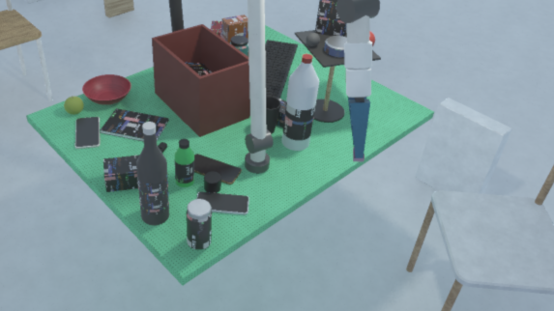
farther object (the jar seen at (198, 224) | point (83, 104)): Point (83, 104)
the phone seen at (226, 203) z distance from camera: 1.48 m
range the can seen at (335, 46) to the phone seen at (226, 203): 0.57 m
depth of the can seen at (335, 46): 1.63 m
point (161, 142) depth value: 1.64 m
